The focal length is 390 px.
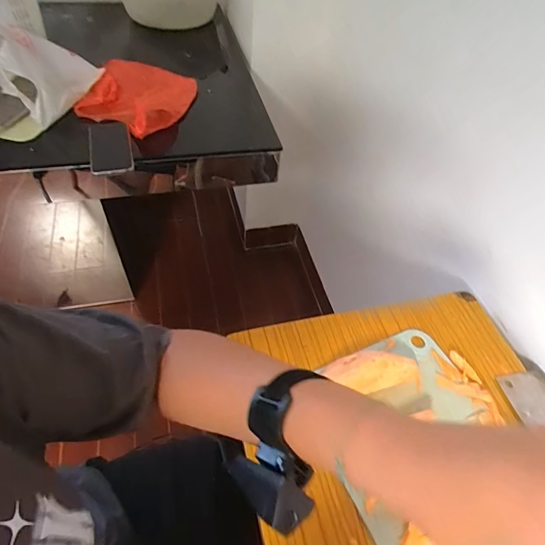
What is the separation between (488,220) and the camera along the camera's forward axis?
1401mm

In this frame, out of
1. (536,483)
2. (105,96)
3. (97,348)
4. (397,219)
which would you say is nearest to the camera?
(536,483)

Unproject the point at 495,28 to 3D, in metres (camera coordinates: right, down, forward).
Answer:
(0.599, -0.657, 1.051)

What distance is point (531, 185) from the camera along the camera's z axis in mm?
1263

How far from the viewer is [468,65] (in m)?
1.15

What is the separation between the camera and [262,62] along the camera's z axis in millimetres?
1135

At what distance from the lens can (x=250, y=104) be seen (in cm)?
124.5

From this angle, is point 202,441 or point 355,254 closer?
point 202,441

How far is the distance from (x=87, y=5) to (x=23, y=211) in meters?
0.71

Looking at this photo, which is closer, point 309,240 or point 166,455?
point 166,455

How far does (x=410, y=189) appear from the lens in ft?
4.84

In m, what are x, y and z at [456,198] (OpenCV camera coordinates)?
(0.669, -0.270, 1.422)

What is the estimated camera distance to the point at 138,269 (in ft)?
6.58

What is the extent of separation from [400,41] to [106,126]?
2.867 feet

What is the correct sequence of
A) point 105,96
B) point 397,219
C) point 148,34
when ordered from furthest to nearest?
point 397,219 > point 148,34 > point 105,96

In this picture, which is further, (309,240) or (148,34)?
(309,240)

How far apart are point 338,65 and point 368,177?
439 mm

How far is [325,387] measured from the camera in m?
0.28

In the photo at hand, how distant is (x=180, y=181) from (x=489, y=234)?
43.50 inches

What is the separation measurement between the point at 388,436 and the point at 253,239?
148.2 cm

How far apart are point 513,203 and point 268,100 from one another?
2.944 feet

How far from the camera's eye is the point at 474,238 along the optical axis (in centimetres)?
145.7

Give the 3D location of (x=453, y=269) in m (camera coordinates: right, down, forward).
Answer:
(0.717, -0.012, 1.549)
